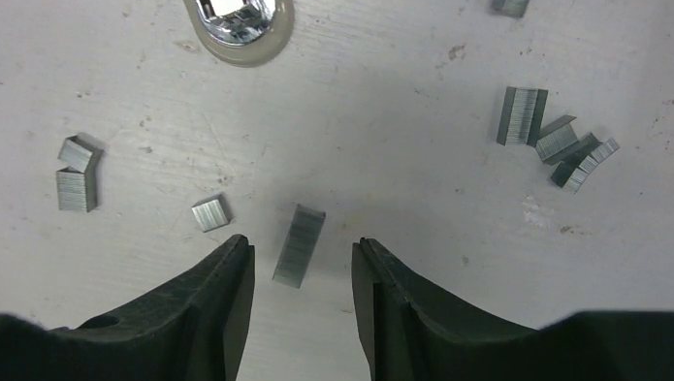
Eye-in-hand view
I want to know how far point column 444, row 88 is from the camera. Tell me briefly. 16.8 centimeters.
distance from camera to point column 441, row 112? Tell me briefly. Somewhere near 17.0 centimeters.
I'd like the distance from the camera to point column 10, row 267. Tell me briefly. Estimated at 18.6 centimeters.
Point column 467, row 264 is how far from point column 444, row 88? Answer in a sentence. My estimate is 7.8 centimeters.
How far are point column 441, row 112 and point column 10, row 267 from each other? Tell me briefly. Estimated: 20.6 centimeters.
